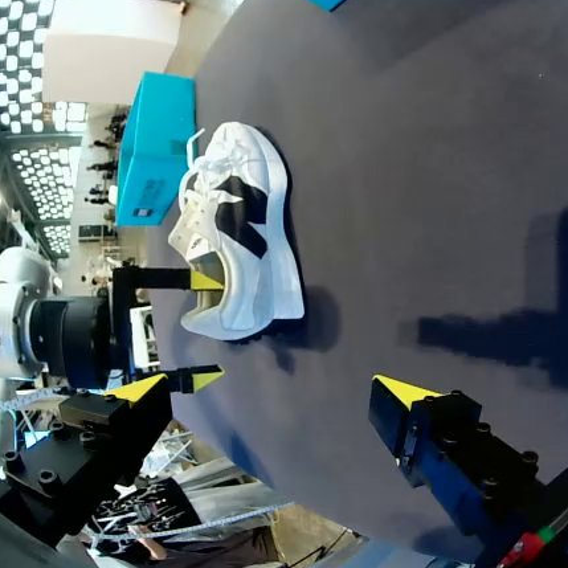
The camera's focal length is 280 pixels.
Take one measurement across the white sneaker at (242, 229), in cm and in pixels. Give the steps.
Physical size ≈ 13.7 cm
Endpoints: (168, 239), (284, 224)
Size in pixels = √((284 − 168)² + (239 − 224)²) = 117 px
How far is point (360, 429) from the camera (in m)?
0.242
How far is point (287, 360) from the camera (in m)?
0.334
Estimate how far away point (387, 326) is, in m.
0.221
